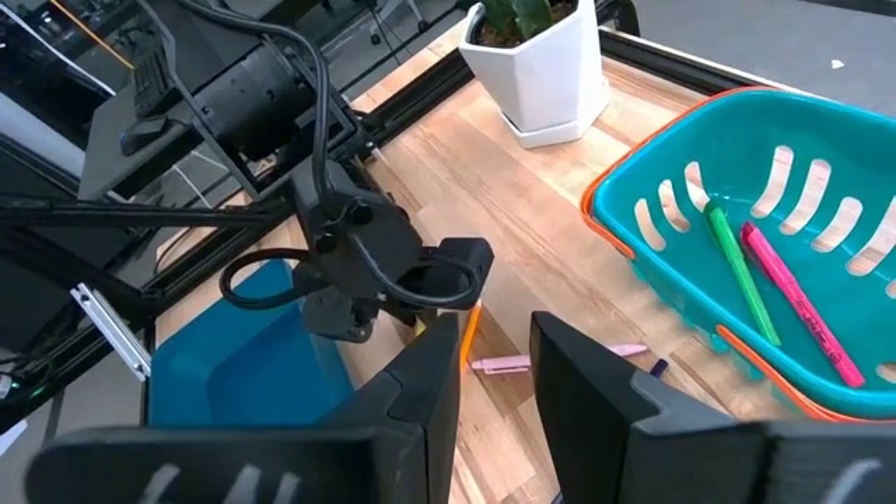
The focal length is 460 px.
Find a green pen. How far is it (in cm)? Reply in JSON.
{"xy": [720, 230], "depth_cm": 37.1}
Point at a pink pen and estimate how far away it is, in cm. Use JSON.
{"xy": [758, 245], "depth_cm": 35.0}
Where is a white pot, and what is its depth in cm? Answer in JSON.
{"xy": [542, 79], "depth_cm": 45.7}
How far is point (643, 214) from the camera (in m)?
0.407
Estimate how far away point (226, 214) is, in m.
0.651
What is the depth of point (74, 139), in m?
2.896
